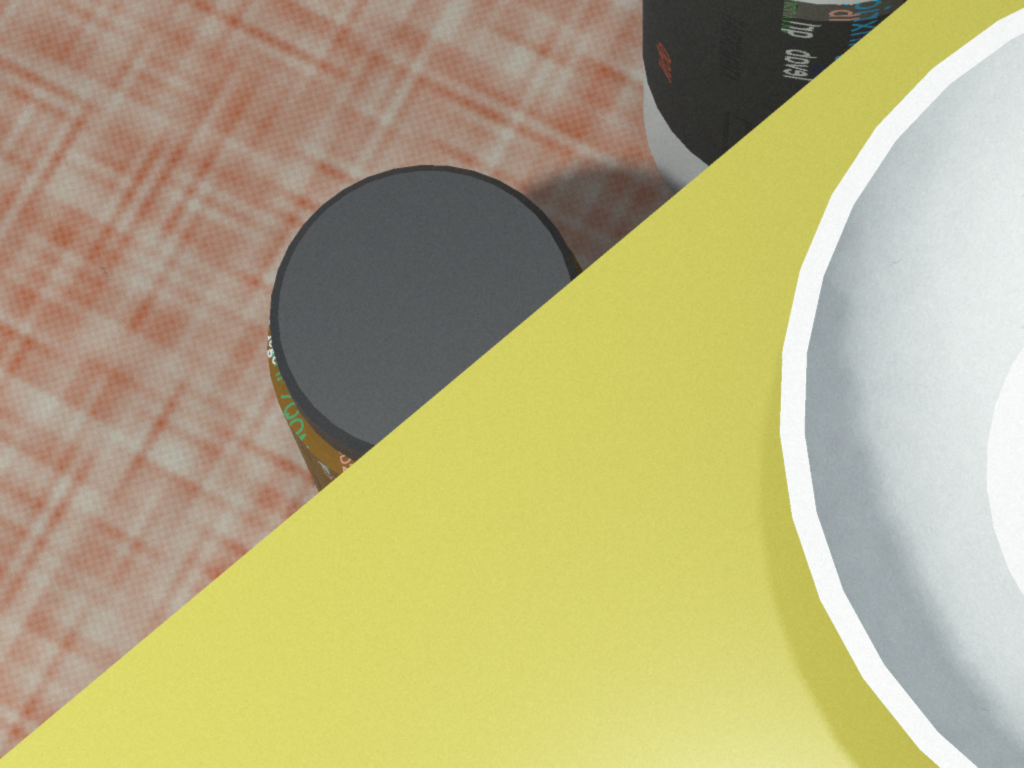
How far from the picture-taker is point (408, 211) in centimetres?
59.0

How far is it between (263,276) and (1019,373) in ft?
1.145

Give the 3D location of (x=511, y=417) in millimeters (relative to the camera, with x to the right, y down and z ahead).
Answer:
(0, 5, 403)

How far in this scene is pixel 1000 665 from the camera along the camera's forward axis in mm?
378

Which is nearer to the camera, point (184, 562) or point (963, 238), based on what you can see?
point (963, 238)

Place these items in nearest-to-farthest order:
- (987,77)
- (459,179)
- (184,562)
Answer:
(987,77)
(459,179)
(184,562)

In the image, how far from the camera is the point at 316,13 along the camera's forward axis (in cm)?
73.9

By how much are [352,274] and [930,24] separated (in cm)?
19.5

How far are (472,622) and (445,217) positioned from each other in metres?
0.205

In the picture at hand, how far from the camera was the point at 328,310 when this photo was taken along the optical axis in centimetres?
58.4

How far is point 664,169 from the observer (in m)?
0.716

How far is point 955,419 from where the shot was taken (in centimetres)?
39.2

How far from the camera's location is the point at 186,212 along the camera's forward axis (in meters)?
0.726

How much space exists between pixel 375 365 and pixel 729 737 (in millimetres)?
206

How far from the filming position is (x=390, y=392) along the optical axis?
0.579 meters

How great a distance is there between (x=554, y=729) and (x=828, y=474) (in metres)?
0.054

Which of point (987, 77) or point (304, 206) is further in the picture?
point (304, 206)

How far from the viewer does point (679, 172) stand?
703 mm

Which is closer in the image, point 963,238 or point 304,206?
point 963,238

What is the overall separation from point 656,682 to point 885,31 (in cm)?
9.9

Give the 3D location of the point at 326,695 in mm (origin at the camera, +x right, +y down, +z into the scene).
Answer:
(-25, 42, 393)

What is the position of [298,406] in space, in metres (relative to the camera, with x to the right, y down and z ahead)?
(-0.043, 0.004, 0.585)

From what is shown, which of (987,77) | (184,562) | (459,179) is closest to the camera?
(987,77)
